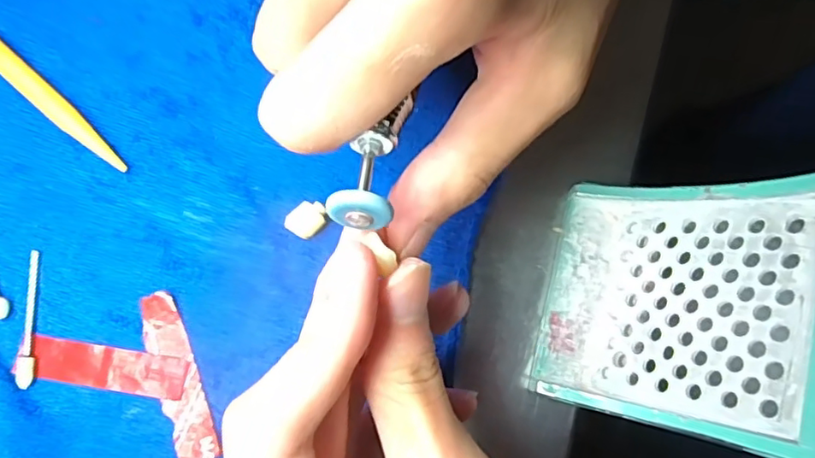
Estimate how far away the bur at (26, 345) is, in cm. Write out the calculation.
Edges: (30, 252), (24, 390)
True size ≈ 4.7 cm
Apparent size = sqrt((30 - 24)^2 + (390 - 252)^2) = 138 px
Focal length ≈ 580 px
Distance from the camera = focal length * true size / apparent size = 580 * 4.7 / 138 = 19.8 cm
